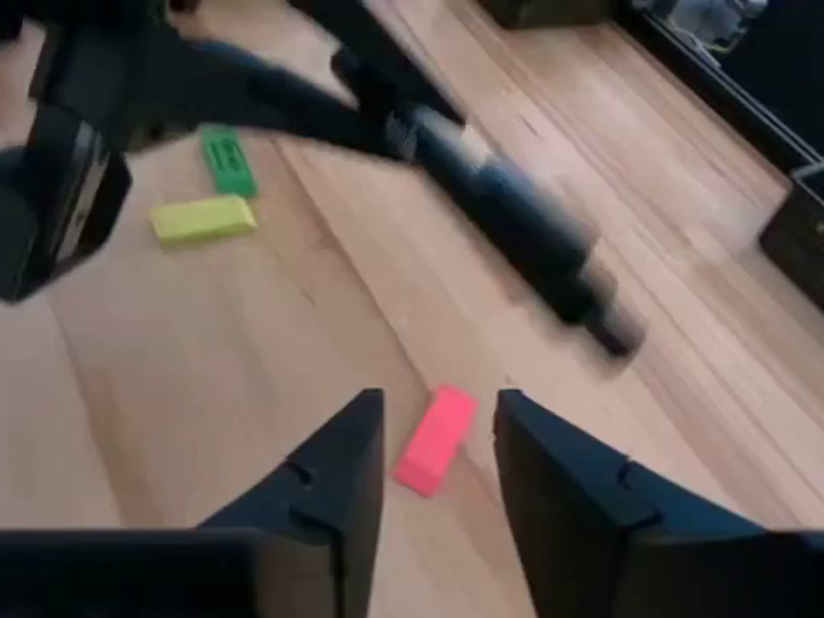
Reading this photo right to left, which comes first, the pink eraser at pixel x=440, y=431 or the yellow eraser at pixel x=217, y=217?
A. the yellow eraser
B. the pink eraser
=> B. the pink eraser
With the origin at the yellow eraser at pixel x=217, y=217 and x increasing to the right in the image, is the pink eraser at pixel x=440, y=431's x coordinate negative or positive?
A. negative
B. positive
=> B. positive
